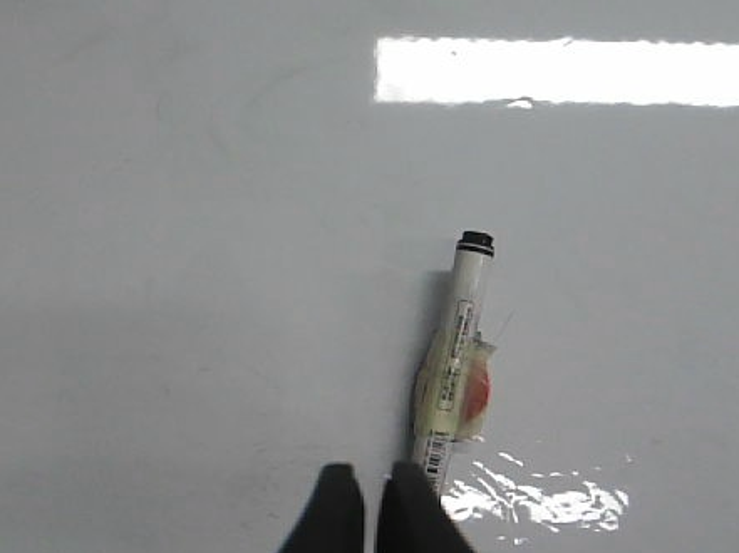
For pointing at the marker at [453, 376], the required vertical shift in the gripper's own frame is down.
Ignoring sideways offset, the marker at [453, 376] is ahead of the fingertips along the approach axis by 191 millimetres.
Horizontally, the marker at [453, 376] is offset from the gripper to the right.
